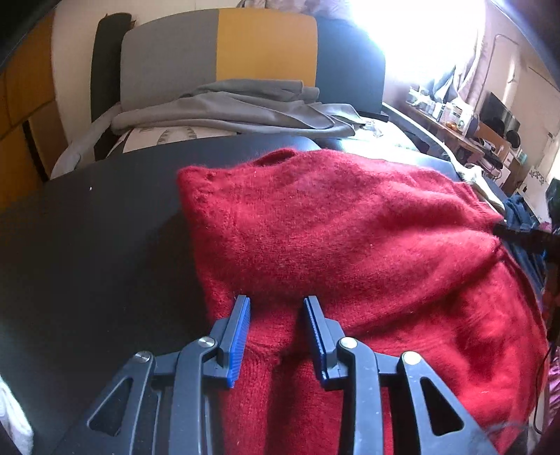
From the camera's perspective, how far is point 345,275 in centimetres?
12.4

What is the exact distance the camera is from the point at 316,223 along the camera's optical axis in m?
0.140

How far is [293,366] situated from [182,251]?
12.1 centimetres

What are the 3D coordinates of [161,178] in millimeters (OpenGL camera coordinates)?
(-135, 77, -222)

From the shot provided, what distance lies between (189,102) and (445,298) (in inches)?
27.56

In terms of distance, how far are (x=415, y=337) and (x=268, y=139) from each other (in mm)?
312

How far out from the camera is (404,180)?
18.2cm

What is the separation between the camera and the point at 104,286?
0.437 ft

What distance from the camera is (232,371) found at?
2.71 inches

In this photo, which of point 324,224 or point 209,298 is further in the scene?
point 324,224

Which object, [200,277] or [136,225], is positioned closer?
[200,277]

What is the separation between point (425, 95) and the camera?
0.897 meters

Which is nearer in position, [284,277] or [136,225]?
[284,277]

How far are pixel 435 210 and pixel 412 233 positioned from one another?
4.8 centimetres

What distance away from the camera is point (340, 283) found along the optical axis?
4.81 inches

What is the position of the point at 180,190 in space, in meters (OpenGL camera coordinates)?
(-0.077, 0.043, -0.159)

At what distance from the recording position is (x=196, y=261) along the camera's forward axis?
13.2cm

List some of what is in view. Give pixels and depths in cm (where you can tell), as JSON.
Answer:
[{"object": "cluttered wooden shelf", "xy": [466, 130]}, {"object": "crumpled grey cloth", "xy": [245, 109], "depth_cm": 52.1}, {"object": "fluffy red knitted sweater", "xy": [350, 252], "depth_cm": 13.0}]
